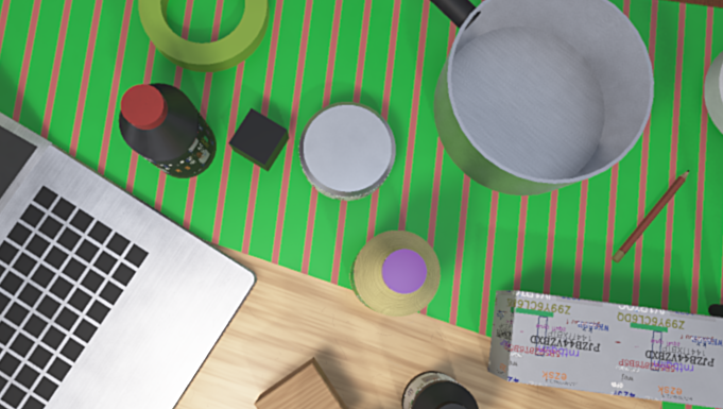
Query: Camera distance of the spot at pixel (528, 343)? No need to be exact.
Result: It's 0.58m away.
Query: i need the depth for the laptop at (49, 292)
No need to be exact.
Result: Around 0.63m.
Query: how far away is the spot at pixel (315, 12) from the camera in this shot
No need to be exact.
Result: Looks like 0.68m.
Query: I'd like the distance from the camera to the box at (613, 348). No need to be exact.
Result: It's about 0.58m away.
Query: Judging from the image, how far is the block at (259, 139) from the box at (613, 348)? No need to be exact.
Result: 0.34m
Query: Tell me the distance from the viewpoint to the block at (259, 139). No need to be exact.
Result: About 0.63m.
Query: The spot at pixel (231, 206) or the spot at pixel (137, 146): which one is farther away from the camera?
Result: Looks like the spot at pixel (231, 206).
